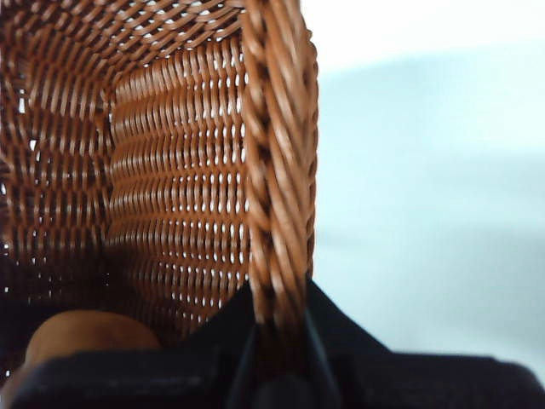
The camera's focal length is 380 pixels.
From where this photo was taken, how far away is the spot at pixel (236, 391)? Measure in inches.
Around 3 in.

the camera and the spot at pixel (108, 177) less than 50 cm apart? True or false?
true

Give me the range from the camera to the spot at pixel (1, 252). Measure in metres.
Roughly 0.23 m from the viewpoint.

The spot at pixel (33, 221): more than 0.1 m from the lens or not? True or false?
true

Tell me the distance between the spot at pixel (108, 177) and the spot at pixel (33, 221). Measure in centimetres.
Somewhere around 5 cm.

